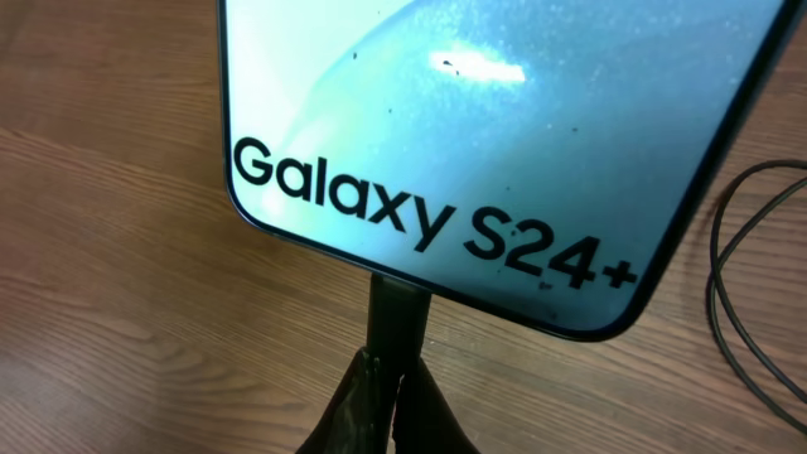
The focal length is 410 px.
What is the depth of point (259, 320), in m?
0.39
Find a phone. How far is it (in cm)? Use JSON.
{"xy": [477, 143], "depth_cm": 5.4}
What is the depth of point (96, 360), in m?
0.42
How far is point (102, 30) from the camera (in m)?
0.56
